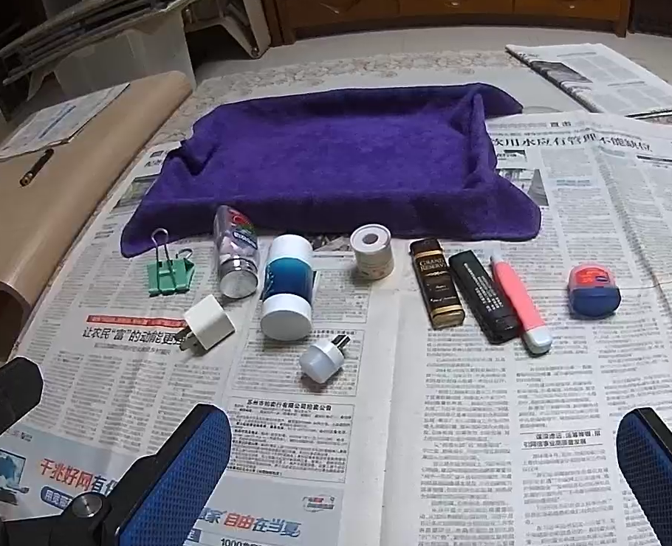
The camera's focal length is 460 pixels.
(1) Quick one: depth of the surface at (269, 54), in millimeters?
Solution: 2088 millimeters
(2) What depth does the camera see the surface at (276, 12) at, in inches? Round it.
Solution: 80 inches
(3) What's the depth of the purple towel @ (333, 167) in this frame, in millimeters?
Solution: 452 millimeters
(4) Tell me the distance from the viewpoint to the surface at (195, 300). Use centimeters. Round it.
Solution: 37 centimeters
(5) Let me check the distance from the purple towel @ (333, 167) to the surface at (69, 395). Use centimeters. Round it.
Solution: 33 centimeters
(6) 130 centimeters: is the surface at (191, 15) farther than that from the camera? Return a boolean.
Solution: true
